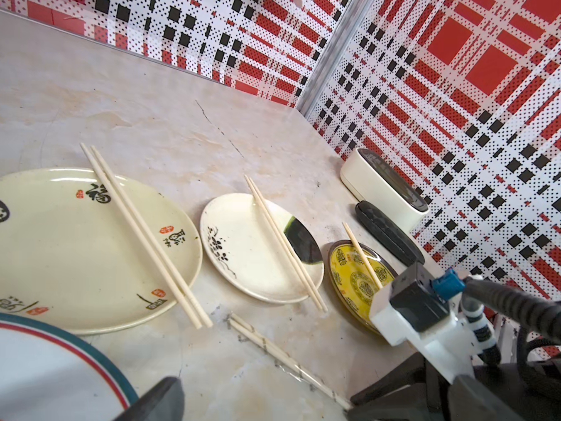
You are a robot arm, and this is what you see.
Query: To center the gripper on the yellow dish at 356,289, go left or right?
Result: right
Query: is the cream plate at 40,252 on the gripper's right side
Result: no
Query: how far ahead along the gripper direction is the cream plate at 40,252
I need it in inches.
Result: 4.1
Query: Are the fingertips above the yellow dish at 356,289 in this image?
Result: no
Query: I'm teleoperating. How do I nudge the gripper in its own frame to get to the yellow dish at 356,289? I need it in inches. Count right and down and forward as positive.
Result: 2.2, 5.7, 9.5
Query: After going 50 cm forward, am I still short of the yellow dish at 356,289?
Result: no
